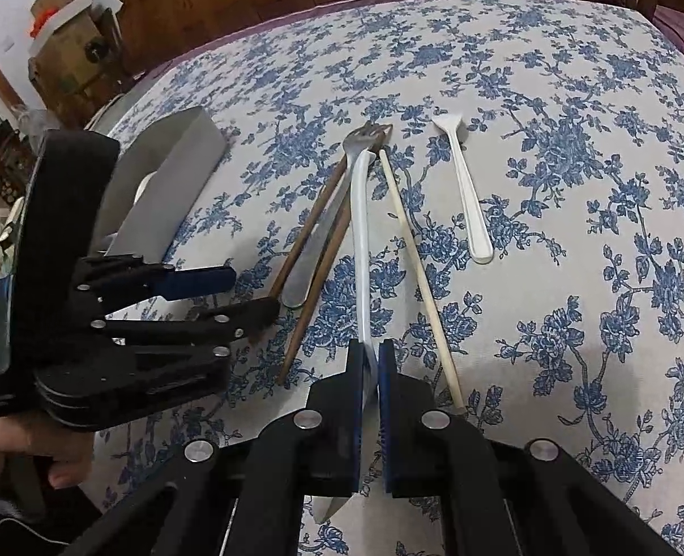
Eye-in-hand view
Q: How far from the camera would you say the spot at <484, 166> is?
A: approx. 8.7 inches
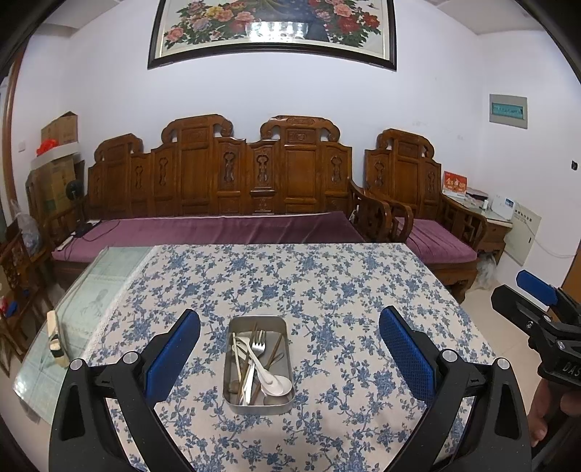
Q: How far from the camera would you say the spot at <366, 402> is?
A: approx. 13.2 inches
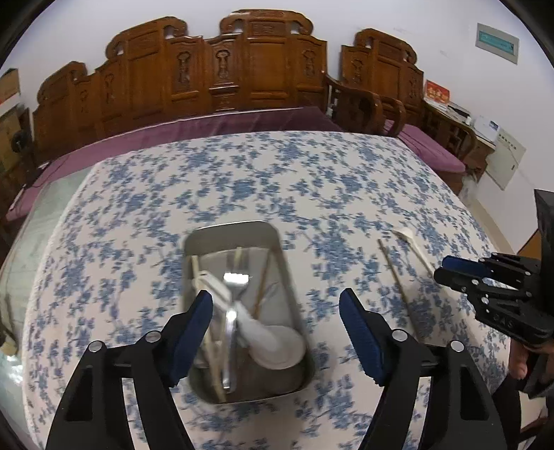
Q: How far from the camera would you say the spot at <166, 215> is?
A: approx. 14.1 inches
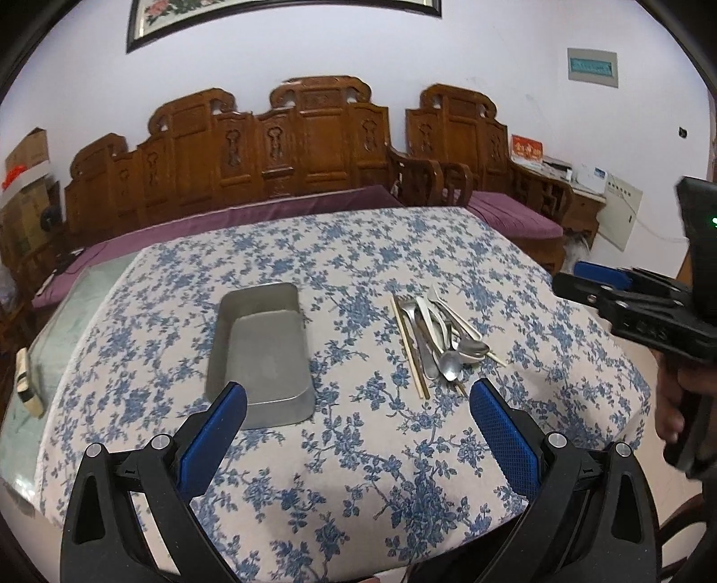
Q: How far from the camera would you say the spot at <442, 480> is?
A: approx. 9.2 inches
